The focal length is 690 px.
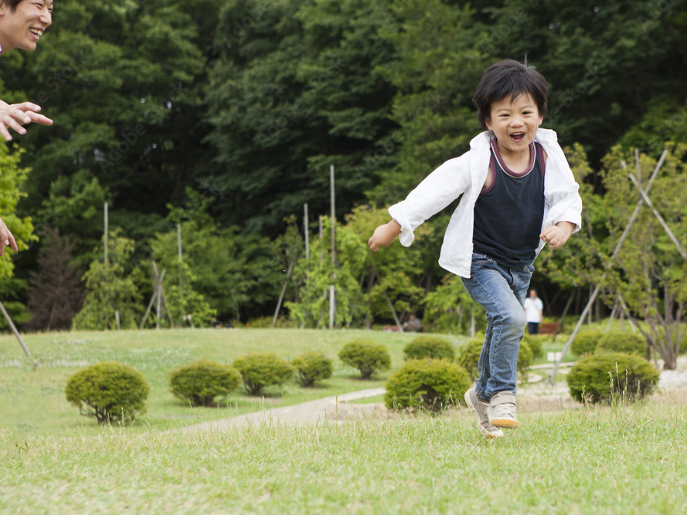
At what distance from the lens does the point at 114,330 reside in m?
21.2

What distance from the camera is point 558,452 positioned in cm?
355

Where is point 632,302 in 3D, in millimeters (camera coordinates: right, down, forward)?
(5493, 852, 13010)

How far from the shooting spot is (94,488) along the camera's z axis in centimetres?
290

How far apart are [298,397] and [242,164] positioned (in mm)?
23587

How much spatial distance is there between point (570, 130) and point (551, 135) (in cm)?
2528

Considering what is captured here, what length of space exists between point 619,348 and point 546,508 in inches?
542

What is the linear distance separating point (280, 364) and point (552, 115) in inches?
793

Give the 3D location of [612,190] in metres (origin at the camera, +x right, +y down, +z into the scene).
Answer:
(5.33, -1.33, 13.56)

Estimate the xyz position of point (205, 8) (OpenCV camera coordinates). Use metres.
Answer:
(-7.19, -12.97, 35.65)

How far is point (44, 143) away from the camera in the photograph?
34.4 metres

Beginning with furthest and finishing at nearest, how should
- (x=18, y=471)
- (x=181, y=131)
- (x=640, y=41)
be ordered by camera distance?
(x=181, y=131), (x=640, y=41), (x=18, y=471)

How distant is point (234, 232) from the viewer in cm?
3427

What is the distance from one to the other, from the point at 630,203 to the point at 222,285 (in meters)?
17.9

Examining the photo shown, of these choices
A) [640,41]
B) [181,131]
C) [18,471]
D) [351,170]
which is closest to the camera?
[18,471]

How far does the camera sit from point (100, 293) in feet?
71.8

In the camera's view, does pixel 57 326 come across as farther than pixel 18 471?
Yes

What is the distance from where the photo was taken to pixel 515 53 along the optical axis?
28581 mm

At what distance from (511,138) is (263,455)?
2.20 meters

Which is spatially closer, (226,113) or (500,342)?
(500,342)

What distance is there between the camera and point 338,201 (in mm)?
31345

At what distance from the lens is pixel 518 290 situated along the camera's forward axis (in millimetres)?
4140
